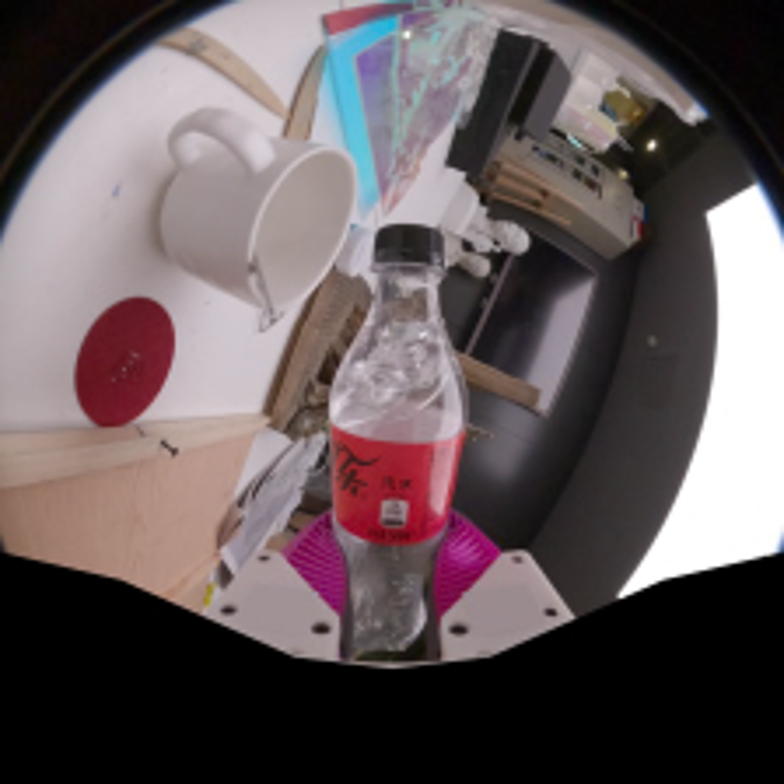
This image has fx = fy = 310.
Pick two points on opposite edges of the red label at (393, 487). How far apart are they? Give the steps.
Actual size ≈ 4.2 cm
Edge pixels: (334, 484), (453, 491)
Apparent size = √((453 − 334)² + (491 − 484)²) = 119 px
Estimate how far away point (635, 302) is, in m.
2.351
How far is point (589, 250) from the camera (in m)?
2.360
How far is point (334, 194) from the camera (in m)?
0.146
